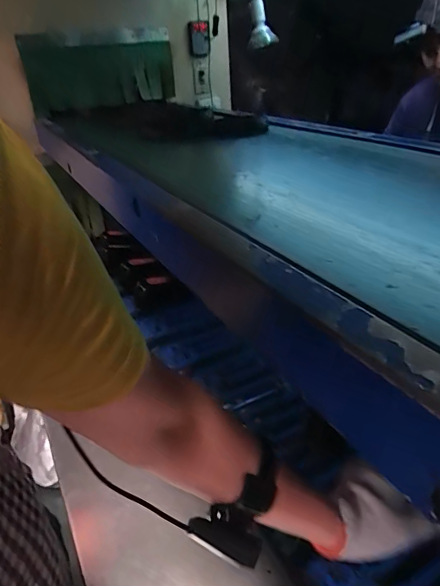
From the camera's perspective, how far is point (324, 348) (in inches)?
11.51

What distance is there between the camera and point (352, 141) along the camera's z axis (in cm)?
77.5

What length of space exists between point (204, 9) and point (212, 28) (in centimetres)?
6.1

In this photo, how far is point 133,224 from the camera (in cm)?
61.0

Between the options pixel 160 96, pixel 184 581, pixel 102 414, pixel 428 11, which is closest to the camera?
pixel 102 414

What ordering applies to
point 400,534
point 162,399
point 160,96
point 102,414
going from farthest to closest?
point 160,96 > point 400,534 > point 162,399 > point 102,414

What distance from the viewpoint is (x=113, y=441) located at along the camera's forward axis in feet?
1.14

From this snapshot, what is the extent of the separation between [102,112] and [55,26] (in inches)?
11.48

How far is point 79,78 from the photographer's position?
1.37m

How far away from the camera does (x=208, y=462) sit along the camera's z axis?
1.310ft

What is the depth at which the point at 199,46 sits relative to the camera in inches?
55.83

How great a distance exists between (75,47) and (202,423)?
1.38 meters

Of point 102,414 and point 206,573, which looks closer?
point 102,414

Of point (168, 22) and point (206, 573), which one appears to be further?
point (168, 22)

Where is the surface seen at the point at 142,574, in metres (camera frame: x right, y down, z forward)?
(-0.099, 0.358, 0.552)

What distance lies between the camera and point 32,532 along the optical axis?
42.0 cm

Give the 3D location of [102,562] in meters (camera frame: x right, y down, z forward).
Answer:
(-0.152, 0.347, 0.560)

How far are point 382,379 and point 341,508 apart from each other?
281mm

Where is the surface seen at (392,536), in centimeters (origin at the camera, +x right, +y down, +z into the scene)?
(17.7, 25.1, 44.7)

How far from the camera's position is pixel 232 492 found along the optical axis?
0.41 m

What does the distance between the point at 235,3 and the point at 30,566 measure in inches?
78.39

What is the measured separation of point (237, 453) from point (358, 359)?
0.648 feet

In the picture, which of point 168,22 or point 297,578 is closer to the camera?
point 297,578
